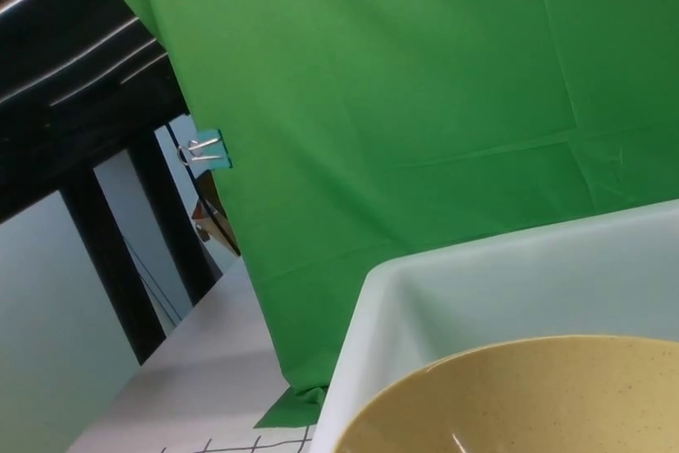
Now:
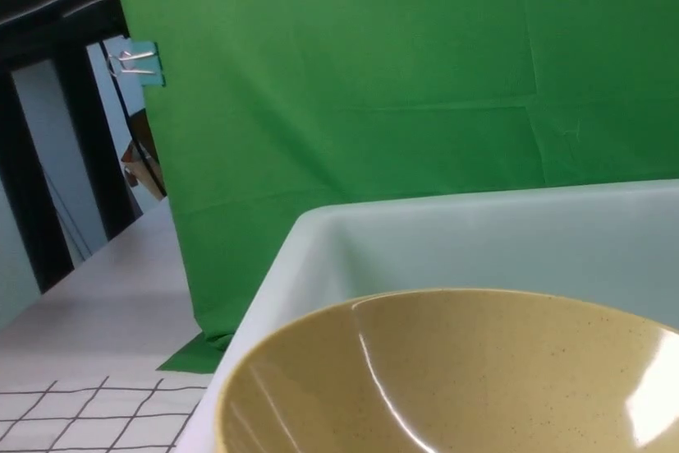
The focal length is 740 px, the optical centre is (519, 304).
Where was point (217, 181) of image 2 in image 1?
[289, 248]
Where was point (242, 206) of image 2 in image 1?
[314, 268]
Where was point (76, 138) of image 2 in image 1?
[155, 215]
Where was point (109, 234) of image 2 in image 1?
[193, 299]
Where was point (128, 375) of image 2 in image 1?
[229, 435]
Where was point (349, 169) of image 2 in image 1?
[408, 222]
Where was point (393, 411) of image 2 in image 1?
out of view
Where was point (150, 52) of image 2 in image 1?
[215, 138]
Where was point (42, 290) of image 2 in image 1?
[140, 361]
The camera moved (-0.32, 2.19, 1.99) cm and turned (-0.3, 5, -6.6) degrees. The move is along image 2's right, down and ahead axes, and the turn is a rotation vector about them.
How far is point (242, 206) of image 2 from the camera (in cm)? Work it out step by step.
Same point in image 1: (314, 268)
Lens distortion: small
Corrected for the turn = (314, 268) rotated by (0.3, -5, 6.6) degrees = (249, 235)
Parallax in y = 235 − 206 = 29 px
Pixels from centre = 235 − 304 = -69 px
Depth = (focal length × move down − pixels from centre × move ahead) / parallax = (740 × 2.19 − (-69) × 1.99) / 29 = (1620.6 − (-137.31)) / 29 = 1757.91 / 29 = 60.6 cm
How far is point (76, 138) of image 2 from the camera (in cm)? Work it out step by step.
Same point in image 1: (155, 215)
Lens distortion: small
Corrected for the turn = (155, 215) rotated by (0.3, -5, 6.6) degrees = (85, 160)
Parallax in y = 160 − 138 = 22 px
Pixels from centre = 160 − 304 = -144 px
Depth = (focal length × move down − pixels from centre × move ahead) / parallax = (740 × 2.19 − (-144) × 1.99) / 22 = (1620.6 − (-286.56)) / 22 = 1907.16 / 22 = 86.7 cm
